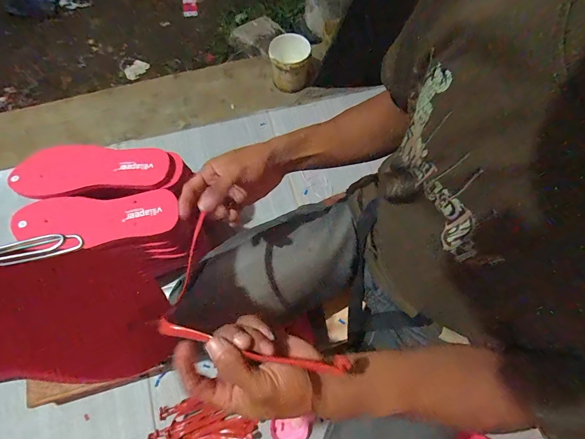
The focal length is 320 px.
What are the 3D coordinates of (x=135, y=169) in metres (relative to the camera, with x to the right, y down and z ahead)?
(-0.258, -0.082, 0.522)

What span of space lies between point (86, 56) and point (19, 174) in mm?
1106

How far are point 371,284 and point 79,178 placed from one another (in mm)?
492

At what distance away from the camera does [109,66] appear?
1428 millimetres

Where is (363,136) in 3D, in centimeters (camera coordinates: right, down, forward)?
(9.0, -10.5, 40.4)

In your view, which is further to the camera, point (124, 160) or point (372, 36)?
point (372, 36)

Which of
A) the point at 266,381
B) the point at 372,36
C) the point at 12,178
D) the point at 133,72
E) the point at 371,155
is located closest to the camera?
the point at 266,381

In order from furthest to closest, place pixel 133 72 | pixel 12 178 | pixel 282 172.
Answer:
pixel 133 72, pixel 12 178, pixel 282 172

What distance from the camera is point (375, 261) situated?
460 mm

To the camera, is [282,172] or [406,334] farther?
[406,334]

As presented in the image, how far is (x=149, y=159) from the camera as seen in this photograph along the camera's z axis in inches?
20.83

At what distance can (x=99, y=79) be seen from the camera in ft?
4.791

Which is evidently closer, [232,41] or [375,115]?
[375,115]

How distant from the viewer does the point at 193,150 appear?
0.835m

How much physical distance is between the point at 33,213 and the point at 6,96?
117.8 centimetres

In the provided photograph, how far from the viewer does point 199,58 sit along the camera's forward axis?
1.366 meters

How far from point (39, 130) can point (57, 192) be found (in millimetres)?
661

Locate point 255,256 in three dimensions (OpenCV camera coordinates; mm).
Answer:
(-52, 52, 443)

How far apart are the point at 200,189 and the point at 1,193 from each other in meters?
0.701

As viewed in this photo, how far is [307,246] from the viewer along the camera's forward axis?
1.508 feet

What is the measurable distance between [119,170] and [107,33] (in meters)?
1.208

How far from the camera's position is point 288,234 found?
46.6 centimetres

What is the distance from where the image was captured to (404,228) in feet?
1.409
